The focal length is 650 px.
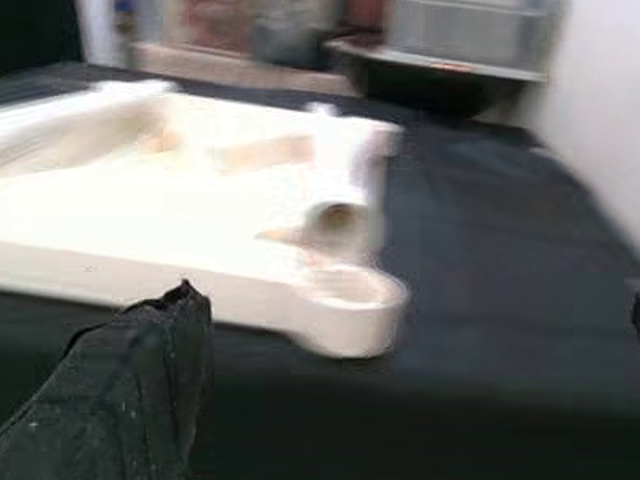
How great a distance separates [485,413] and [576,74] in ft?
2.348

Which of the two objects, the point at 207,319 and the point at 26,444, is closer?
the point at 26,444

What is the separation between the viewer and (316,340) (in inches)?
16.15

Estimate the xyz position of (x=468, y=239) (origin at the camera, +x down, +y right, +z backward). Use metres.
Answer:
(-0.001, 0.142, -0.615)

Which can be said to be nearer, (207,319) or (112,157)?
(207,319)

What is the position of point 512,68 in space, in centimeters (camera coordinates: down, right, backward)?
(-30.1, 33.6, -111.0)

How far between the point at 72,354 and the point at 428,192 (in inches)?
26.45

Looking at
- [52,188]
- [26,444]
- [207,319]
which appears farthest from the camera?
[52,188]

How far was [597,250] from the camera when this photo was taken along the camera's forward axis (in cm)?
62.9

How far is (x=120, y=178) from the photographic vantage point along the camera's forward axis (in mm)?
616

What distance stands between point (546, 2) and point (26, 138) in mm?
852

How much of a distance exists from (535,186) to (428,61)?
1.258ft

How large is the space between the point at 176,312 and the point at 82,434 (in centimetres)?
2.9

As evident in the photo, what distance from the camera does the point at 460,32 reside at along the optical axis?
43.07 inches

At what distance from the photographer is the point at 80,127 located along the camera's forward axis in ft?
2.091

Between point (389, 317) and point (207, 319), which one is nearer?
point (207, 319)

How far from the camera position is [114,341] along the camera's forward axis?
8.2 cm

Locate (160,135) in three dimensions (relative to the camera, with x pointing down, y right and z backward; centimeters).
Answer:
(-12.4, -18.7, -78.0)

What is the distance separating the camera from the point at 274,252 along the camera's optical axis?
18.21 inches

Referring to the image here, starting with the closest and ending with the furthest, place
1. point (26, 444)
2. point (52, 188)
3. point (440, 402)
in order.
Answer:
point (26, 444) < point (440, 402) < point (52, 188)

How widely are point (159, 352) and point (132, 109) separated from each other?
0.695 m

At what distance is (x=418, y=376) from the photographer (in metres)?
0.395

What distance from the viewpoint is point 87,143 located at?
64.7 centimetres
